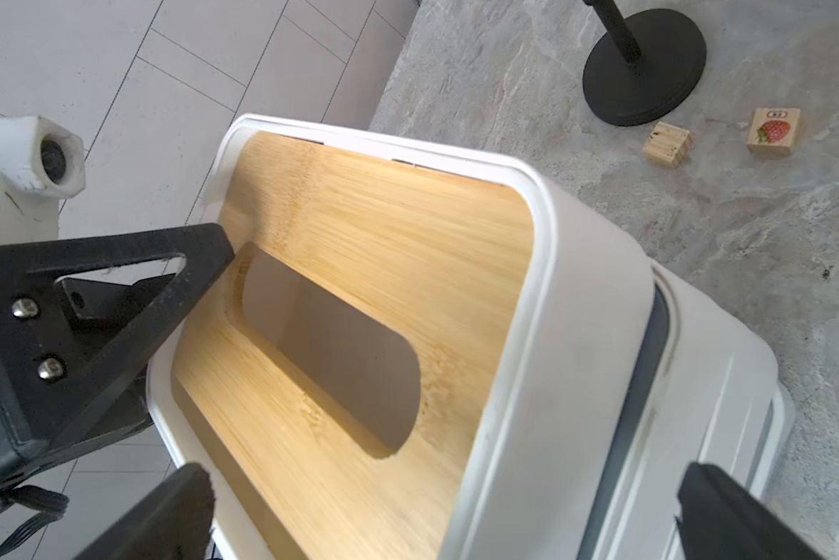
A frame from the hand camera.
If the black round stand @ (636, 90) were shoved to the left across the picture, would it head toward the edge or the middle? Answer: The middle
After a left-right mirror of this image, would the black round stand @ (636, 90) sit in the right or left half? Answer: Left
